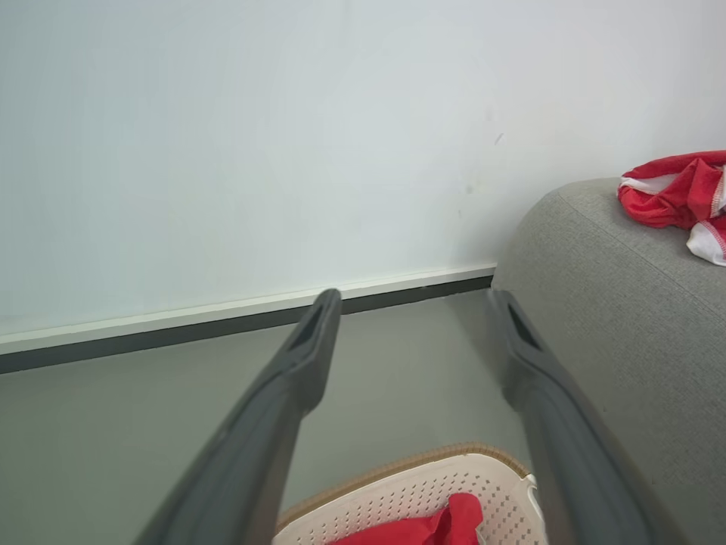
(1) Okay, point [278, 106] versus the dark baseboard at [152, 344]: which one's closer to the camera? If it isn't there, say "N/A".
Solution: point [278, 106]
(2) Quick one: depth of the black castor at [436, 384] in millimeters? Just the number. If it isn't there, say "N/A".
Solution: N/A
